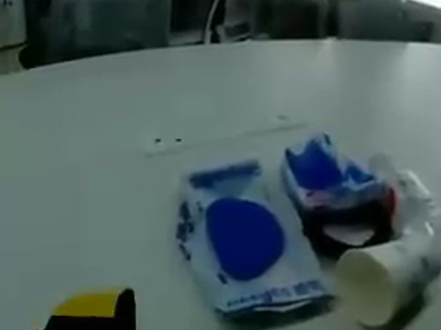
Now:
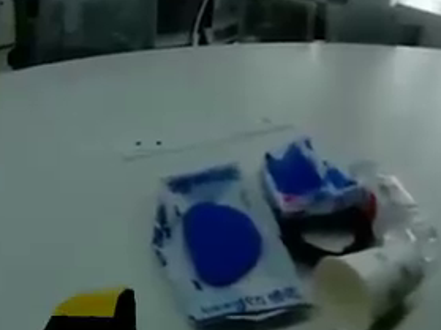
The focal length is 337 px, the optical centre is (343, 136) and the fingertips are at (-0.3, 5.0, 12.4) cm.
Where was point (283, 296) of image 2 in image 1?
[307, 288]
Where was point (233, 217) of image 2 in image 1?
[255, 211]
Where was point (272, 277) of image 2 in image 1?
[296, 270]
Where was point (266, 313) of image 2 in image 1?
[291, 305]
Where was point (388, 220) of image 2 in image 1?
[406, 214]
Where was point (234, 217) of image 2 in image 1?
[257, 211]
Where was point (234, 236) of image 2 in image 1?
[257, 230]
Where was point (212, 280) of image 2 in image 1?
[237, 273]
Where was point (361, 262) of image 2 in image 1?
[382, 255]
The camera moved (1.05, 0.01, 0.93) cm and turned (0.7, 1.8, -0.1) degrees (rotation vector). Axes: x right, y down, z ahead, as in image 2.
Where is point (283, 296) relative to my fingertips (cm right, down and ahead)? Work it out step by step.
Match in image 1: (307, 288)
Lens distortion: too large to triangulate
Depth ~ 26.6 cm
Right of the camera ~ -5.2 cm
Down from the camera ~ 13.9 cm
Offset = (right, down, depth) - fingertips = (-5.2, 13.9, 26.6) - (-0.3, 5.0, 12.4) = (-4.9, 8.9, 14.2) cm
If I closed now, would that point be between the fingertips? no
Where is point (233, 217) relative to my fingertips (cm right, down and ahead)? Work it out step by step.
Match in image 1: (255, 211)
Lens distortion: too large to triangulate
Depth ~ 34.7 cm
Right of the camera ~ -12.1 cm
Down from the camera ~ 8.8 cm
Offset = (right, down, depth) - fingertips = (-12.1, 8.8, 34.7) - (-0.3, 5.0, 12.4) = (-11.8, 3.8, 22.3) cm
If I closed now, would that point be between the fingertips? no
